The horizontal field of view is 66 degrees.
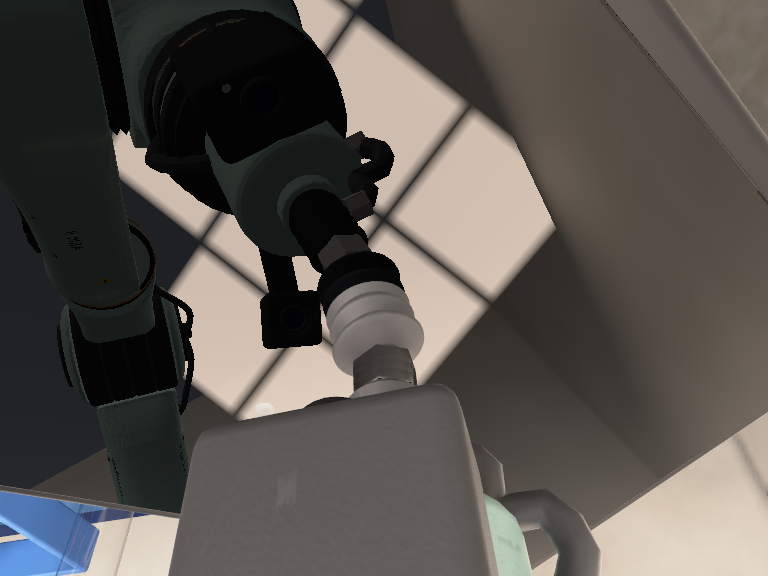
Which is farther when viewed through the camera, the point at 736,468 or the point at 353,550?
the point at 736,468

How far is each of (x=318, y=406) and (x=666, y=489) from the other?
207.6cm

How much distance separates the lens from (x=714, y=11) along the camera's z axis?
3.525ft

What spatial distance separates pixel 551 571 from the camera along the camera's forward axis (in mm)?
1759

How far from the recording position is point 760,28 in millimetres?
1098

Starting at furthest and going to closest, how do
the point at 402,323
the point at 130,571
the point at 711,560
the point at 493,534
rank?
the point at 130,571
the point at 711,560
the point at 402,323
the point at 493,534

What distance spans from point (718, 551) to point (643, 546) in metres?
0.198

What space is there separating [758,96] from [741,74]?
7.2cm

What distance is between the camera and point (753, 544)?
1.683 meters

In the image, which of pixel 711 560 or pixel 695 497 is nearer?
pixel 711 560

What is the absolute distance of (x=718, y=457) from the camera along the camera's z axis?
1.873 metres

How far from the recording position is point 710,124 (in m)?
0.126

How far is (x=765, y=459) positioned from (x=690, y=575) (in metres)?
0.400

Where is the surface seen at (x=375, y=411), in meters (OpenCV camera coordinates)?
(-0.001, 0.014, 0.065)

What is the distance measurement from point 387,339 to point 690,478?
2.058 meters

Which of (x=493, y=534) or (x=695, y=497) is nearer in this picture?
(x=493, y=534)

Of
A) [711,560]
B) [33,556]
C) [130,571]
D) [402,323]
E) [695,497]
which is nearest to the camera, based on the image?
[402,323]

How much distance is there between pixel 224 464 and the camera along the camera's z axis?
6.5 cm

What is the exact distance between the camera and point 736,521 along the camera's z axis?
68.27 inches

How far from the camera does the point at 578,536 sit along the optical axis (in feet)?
0.286

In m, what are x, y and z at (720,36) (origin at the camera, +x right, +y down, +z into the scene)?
(0.627, -0.469, 1.106)

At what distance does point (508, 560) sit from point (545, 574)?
1919 mm

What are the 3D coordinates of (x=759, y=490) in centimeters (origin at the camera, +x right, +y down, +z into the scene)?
(112.4, 60.6, 177.7)
